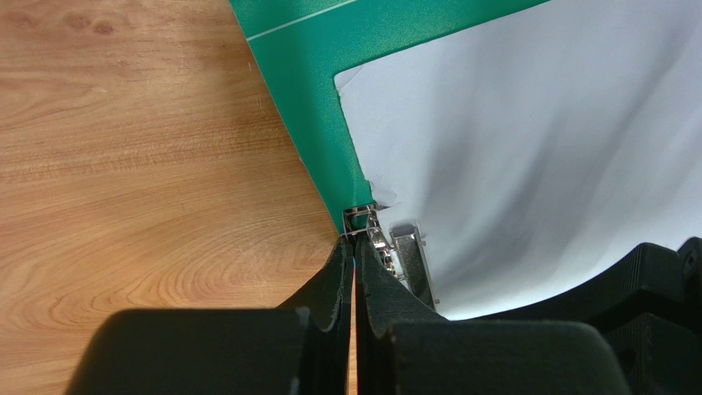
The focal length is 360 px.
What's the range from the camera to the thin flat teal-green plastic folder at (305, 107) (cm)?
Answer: About 11.1 centimetres.
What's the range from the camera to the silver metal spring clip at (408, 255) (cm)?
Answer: About 16.2 centimetres.
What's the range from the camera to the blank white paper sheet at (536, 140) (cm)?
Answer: About 13.7 centimetres.
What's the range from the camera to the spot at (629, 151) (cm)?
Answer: About 15.1 centimetres.
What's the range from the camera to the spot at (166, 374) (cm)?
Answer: About 3.0 centimetres.
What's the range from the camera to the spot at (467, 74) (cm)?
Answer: About 11.5 centimetres.
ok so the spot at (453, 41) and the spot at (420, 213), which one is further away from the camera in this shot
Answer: The spot at (420, 213).
